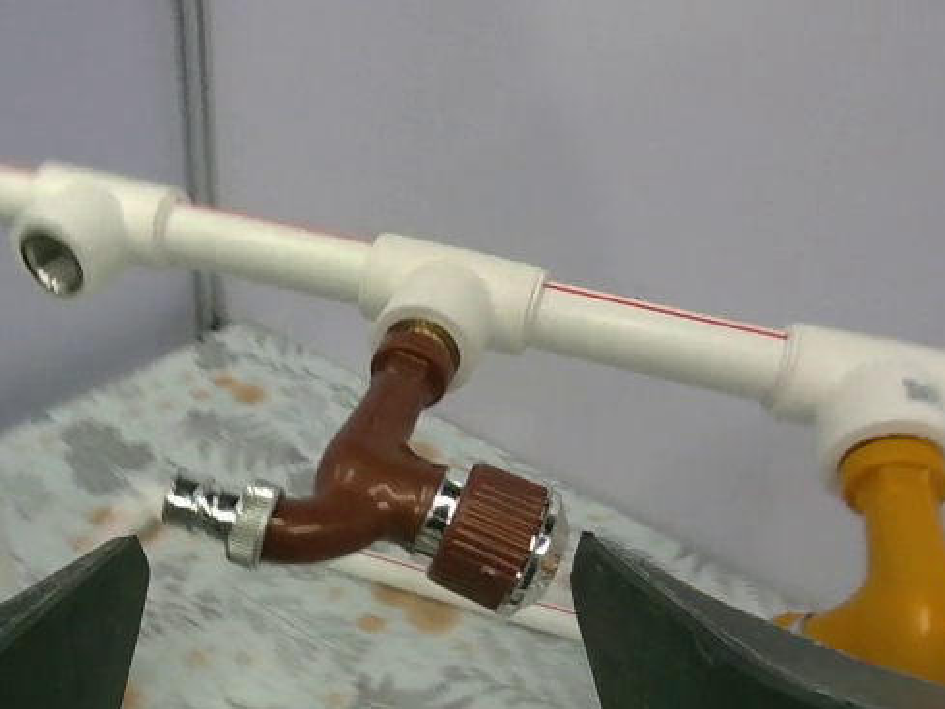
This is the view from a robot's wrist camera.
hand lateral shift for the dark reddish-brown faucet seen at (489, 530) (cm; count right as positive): +3.4
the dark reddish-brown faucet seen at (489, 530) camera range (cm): 19.8
